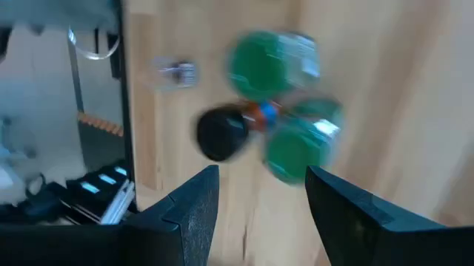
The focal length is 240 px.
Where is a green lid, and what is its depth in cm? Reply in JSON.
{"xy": [257, 65], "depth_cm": 15.7}
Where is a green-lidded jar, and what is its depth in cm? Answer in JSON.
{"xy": [274, 61], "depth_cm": 15.0}
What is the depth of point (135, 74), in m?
0.349
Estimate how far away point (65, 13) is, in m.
0.365
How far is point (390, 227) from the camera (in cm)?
5.5
